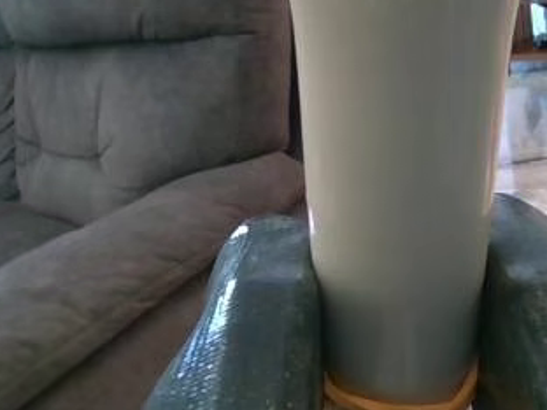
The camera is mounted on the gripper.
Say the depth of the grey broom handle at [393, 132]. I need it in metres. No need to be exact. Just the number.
0.07
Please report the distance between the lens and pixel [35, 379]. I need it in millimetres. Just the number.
773
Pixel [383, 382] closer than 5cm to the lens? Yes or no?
no
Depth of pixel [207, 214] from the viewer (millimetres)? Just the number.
889
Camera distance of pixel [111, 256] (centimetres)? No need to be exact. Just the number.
84
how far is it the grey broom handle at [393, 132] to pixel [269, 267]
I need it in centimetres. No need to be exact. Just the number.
2
